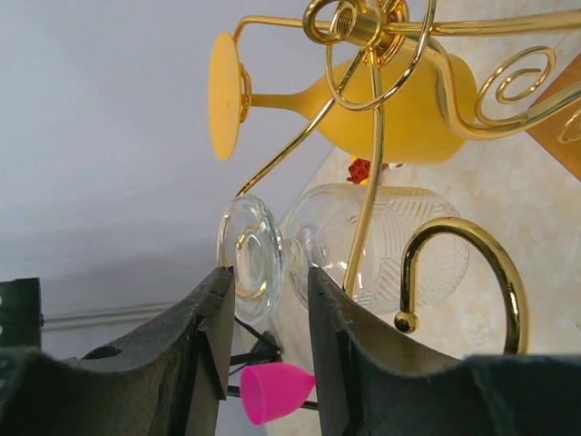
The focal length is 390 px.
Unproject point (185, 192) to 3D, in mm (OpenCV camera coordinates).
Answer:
(-182, -45, 676)

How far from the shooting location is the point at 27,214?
1.979 feet

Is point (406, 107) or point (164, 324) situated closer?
point (164, 324)

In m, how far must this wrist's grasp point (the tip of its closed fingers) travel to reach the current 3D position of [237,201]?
0.04

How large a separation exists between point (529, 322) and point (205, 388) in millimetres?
422

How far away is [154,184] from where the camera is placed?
2.097 feet

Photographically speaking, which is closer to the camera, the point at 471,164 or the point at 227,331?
the point at 227,331

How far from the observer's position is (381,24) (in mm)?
136

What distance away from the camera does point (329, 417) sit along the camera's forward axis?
0.300 ft

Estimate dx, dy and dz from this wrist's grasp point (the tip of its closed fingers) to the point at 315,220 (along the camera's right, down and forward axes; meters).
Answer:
(0.020, -0.020, 0.038)

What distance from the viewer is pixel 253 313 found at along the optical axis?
0.17m

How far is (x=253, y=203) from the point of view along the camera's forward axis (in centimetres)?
16.2

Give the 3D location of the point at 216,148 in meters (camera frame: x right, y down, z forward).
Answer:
(-0.048, -0.045, 0.255)

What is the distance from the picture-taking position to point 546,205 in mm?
392

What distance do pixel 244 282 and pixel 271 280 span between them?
2.0cm

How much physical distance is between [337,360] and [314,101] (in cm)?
20.1

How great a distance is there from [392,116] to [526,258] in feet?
0.85

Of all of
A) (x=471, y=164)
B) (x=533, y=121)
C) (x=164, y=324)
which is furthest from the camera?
(x=471, y=164)

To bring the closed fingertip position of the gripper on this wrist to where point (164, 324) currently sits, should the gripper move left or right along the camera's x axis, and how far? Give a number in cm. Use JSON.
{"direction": "left", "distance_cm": 2.1}

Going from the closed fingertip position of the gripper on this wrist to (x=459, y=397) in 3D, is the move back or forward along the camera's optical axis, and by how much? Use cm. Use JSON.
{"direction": "back", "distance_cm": 11.4}

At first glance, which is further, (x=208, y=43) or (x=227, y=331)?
(x=208, y=43)

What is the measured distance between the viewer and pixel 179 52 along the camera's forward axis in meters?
0.47

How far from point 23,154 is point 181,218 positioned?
28.1 cm

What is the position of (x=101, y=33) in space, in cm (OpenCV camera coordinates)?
(-20.7, -20.1, 41.9)

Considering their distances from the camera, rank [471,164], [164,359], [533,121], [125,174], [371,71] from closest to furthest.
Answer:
[164,359], [371,71], [533,121], [471,164], [125,174]

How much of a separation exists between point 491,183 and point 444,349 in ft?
0.69

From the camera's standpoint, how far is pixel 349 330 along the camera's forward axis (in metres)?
0.09
